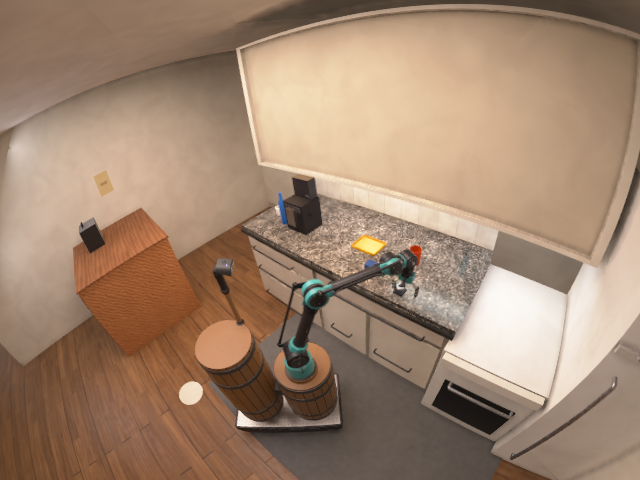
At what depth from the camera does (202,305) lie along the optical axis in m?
3.185

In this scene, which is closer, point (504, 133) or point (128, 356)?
point (504, 133)

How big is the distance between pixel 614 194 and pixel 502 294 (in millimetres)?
1090

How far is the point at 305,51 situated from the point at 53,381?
15.036 feet

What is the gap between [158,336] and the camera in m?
2.800

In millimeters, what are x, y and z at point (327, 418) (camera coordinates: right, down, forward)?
(56, 1329, 1811)

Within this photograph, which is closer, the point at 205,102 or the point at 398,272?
the point at 398,272

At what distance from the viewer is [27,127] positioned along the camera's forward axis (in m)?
1.805

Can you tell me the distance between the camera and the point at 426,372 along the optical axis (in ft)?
6.142

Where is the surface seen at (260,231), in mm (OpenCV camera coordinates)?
(-563, -80, 2627)

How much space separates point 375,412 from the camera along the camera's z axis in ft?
6.361

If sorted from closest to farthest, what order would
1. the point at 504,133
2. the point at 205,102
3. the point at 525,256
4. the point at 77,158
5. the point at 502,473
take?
1. the point at 504,133
2. the point at 502,473
3. the point at 525,256
4. the point at 77,158
5. the point at 205,102

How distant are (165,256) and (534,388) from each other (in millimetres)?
3269

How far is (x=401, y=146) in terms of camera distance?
1.590 metres

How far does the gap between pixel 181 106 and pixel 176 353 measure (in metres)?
3.182

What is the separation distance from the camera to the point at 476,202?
1419 mm

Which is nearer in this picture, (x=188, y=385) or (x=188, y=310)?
(x=188, y=385)

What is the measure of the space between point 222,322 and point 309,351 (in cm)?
57.7

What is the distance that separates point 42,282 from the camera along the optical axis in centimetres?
242.7

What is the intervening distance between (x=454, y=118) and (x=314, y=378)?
1.657 metres

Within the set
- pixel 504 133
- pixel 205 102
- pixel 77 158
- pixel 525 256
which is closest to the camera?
pixel 504 133

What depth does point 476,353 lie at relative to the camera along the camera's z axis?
138.2 centimetres

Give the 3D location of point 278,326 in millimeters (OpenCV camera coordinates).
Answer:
(-434, 904, 2832)
